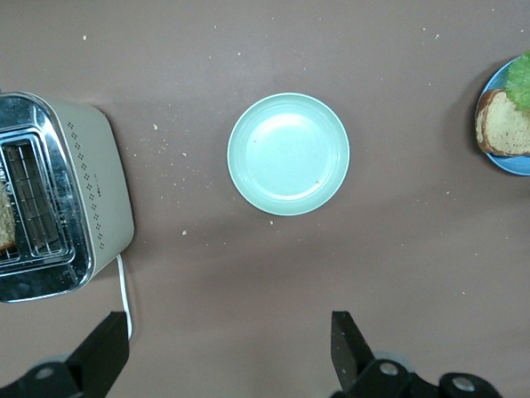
Question: Am I to the right of the toaster at (51,149), meaning I should slide left?
Answer: yes

Question: Please report the distance between the fingertips and the blue plate at (288,144). Report lengths in m. No need to be exact.
Answer: Estimated at 0.43 m.

Question: Please tell me if, in the camera image, the end effector must shift up or down to be aimed at the toaster at (51,149).
Answer: Direction: up.

Question: From the tips of the fingers, how far forward along the approach axis is the toaster at (51,149)? Report lengths in m. No need to be exact.
Answer: It's 0.24 m.

